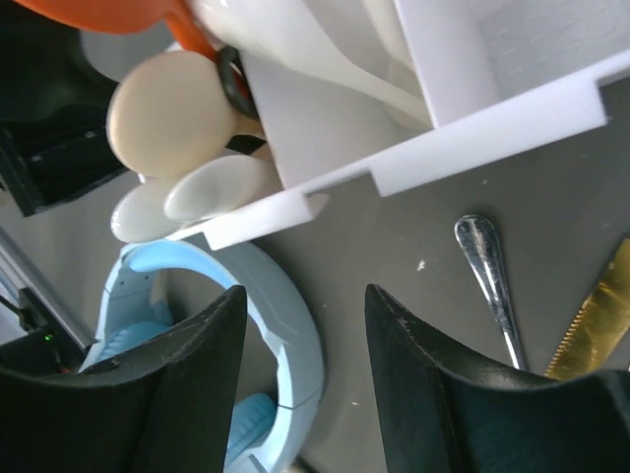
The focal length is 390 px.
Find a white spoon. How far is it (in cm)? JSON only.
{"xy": [171, 118], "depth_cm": 11.2}
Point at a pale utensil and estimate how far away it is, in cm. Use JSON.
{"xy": [232, 181], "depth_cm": 11.6}
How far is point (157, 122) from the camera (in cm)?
11.1
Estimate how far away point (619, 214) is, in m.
0.145
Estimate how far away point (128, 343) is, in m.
0.280
